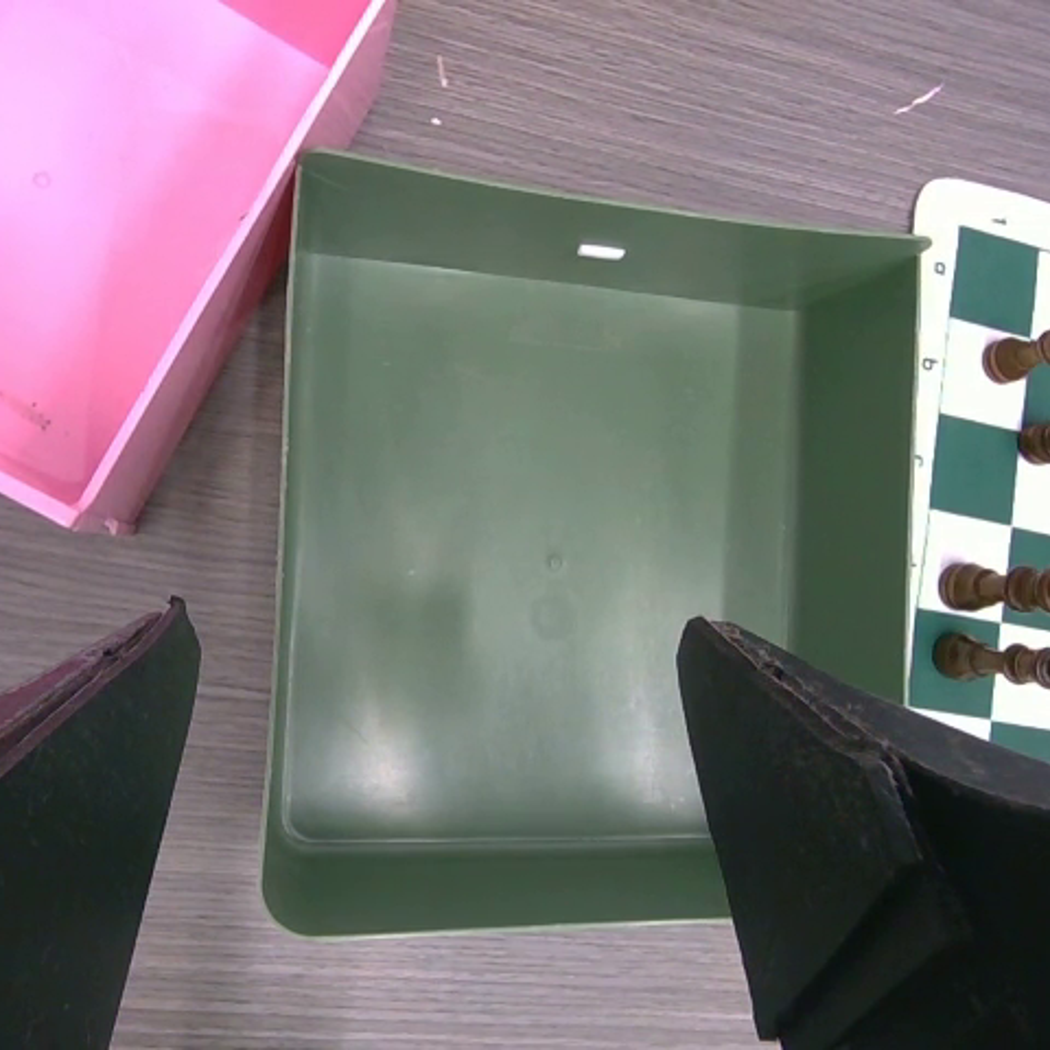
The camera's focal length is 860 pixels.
Hey, how wide's the green tray seen at <526, 550> in meters? Format: JSON
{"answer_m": 0.187}
Distance, the green tray seen at <526, 550> to the pink box seen at <3, 197> in meters? Format: JSON
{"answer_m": 0.194}
